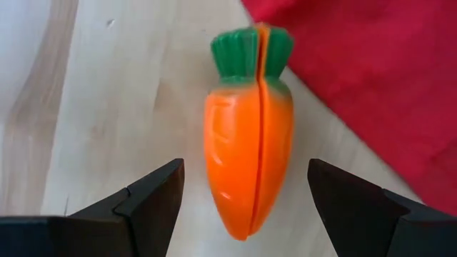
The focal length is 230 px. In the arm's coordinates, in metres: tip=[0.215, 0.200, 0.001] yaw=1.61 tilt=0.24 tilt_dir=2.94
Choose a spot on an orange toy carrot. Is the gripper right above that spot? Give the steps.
Orange toy carrot: at (249, 157)
Going straight down, the gripper lands at: (251, 170)
Offset right in the picture ≈ -0.004 m
Offset up in the picture ≈ 0.011 m
Picture right, in the arm's axes = (cos(yaw), sin(yaw)) = (cos(1.61), sin(1.61)) = (-0.039, 0.999)
Picture up, in the arm's axes = (-sin(yaw), cos(yaw)) = (-0.999, -0.039)
Move = offset right × picture right + offset up × picture up = -0.004 × (-0.039, 0.999) + 0.011 × (-0.999, -0.039) = (-0.011, -0.004) m
Goal = tip + move = (0.215, 0.200) + (-0.011, -0.004) = (0.204, 0.196) m
Distance to move = √((-0.011)² + (-0.004)²) = 0.012 m
Lined up (within 0.02 m)? 0.012 < 0.02, so yes
